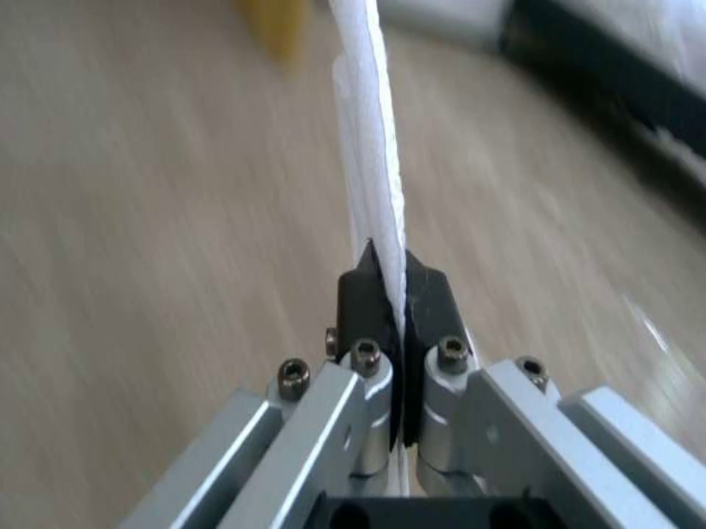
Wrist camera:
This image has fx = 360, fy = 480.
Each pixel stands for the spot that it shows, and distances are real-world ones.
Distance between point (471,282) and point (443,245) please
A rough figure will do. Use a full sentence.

In the real scene, point (471,282) and point (443,245) are separated by 8 cm, point to point.

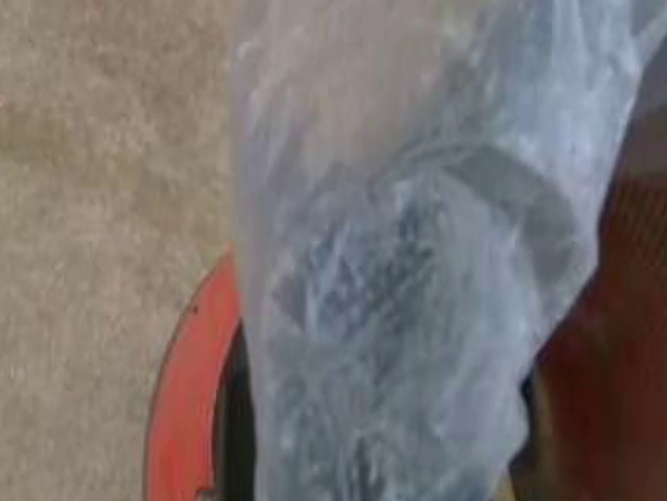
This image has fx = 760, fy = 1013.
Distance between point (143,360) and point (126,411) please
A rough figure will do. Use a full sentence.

In the real scene, point (143,360) and point (126,411) are separated by 3 cm, point to point.

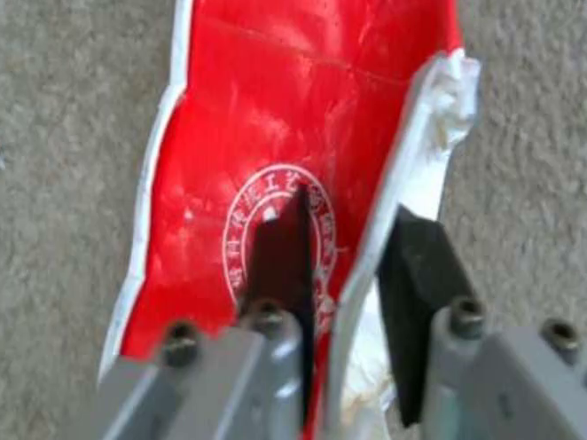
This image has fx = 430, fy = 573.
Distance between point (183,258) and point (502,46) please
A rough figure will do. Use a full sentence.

In the real scene, point (183,258) and point (502,46) are separated by 11 cm, point to point.

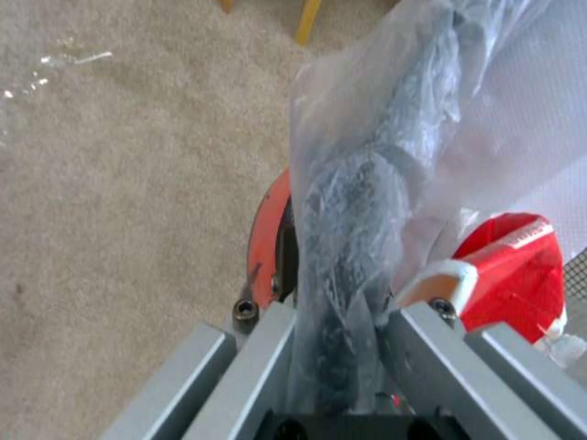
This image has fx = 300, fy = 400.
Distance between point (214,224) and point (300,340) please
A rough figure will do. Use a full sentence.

In the real scene, point (214,224) and point (300,340) are separated by 41 cm, point to point.

